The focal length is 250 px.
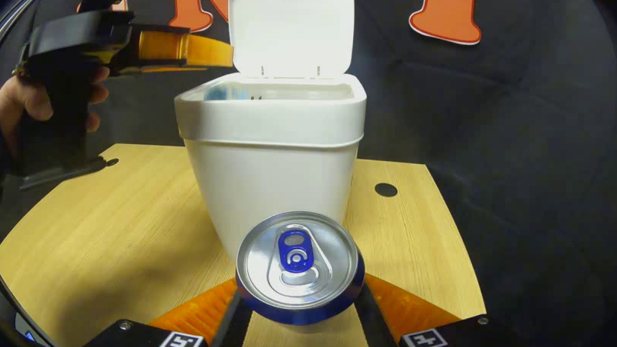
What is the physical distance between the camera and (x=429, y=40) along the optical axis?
0.364m

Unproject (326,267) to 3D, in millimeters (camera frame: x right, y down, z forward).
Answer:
(9, 49, 105)

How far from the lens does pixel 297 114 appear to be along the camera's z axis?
0.201 m

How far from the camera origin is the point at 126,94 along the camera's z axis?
552 mm

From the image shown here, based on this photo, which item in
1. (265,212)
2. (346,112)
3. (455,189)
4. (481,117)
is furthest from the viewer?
(455,189)

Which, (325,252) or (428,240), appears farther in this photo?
(428,240)

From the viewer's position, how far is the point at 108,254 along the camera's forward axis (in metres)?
0.329

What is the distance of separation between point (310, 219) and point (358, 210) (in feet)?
1.179

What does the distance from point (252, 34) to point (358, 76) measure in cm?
24.0

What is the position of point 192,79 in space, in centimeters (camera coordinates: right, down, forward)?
(-28.0, -26.0, 50.7)

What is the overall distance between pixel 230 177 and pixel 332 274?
18.2cm

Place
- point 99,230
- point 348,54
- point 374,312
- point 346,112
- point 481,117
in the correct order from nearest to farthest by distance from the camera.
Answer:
point 374,312 < point 346,112 < point 348,54 < point 99,230 < point 481,117

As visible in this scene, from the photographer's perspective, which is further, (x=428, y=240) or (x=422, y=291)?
(x=428, y=240)

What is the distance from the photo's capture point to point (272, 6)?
11.05 inches

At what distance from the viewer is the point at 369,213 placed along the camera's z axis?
45.5 centimetres

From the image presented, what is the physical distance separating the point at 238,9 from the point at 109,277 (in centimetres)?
55.7

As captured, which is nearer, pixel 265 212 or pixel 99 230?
pixel 265 212

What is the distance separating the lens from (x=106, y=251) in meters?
0.335

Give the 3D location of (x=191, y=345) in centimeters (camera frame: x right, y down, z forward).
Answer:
(-4.1, 7.1, 5.9)

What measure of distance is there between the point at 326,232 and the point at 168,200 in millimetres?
494

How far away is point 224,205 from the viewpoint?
283mm

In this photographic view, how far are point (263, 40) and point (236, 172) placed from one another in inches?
9.61

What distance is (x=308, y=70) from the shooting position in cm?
34.7
